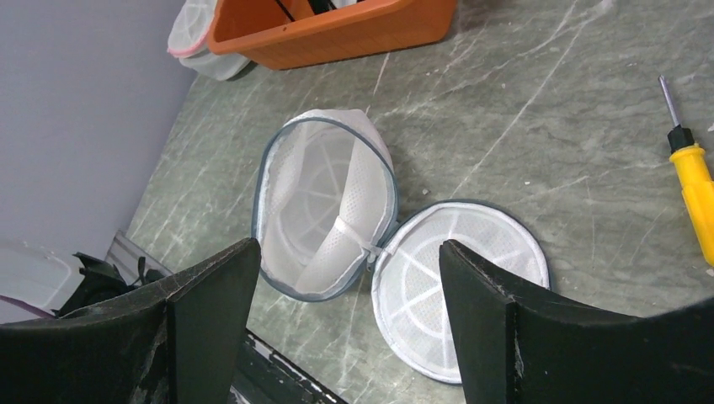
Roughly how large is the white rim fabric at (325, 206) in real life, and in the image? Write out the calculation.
Physical size ≈ 17.8 cm
Opposite edges: (325, 110), (325, 299)
Apparent size = 299 - 110 = 189 px
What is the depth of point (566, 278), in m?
0.28
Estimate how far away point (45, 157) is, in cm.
63.2
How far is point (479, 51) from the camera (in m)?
0.39
